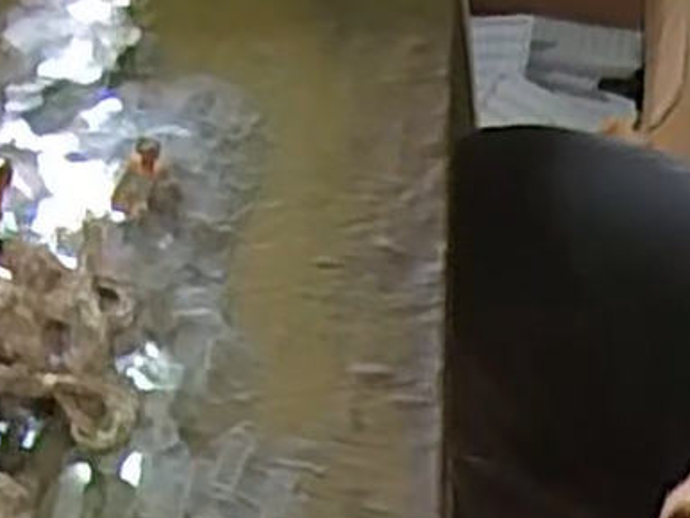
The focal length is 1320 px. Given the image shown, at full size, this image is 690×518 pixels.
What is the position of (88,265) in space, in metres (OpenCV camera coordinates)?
(-0.076, 0.001, 0.404)

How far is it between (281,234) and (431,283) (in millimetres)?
51

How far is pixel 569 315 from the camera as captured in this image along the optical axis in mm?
473

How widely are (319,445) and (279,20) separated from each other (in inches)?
6.08

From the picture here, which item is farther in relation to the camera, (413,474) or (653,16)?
(653,16)

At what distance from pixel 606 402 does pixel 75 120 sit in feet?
0.703

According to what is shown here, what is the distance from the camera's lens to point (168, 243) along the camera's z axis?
1.390ft

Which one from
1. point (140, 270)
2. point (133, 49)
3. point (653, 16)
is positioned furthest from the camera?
point (653, 16)

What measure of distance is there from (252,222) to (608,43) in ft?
2.606

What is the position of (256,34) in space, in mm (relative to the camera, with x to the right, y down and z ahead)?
(-31, -78, 456)

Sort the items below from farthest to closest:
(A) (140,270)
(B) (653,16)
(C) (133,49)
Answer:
(B) (653,16) > (C) (133,49) > (A) (140,270)

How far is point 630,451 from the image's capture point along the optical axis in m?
0.494

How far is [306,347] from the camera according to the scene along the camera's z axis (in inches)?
15.81

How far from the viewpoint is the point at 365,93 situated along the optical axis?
440 mm

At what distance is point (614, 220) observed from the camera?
0.469 metres

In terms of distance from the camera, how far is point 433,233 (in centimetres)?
41.5

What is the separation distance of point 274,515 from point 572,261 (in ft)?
0.497

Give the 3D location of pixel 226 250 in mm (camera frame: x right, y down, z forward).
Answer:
(-37, -3, 418)

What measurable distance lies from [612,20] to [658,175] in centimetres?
71.8

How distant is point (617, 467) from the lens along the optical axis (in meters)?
0.500

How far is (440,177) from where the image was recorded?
419 mm

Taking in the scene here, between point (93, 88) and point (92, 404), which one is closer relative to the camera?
point (92, 404)

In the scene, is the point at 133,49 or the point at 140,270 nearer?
the point at 140,270
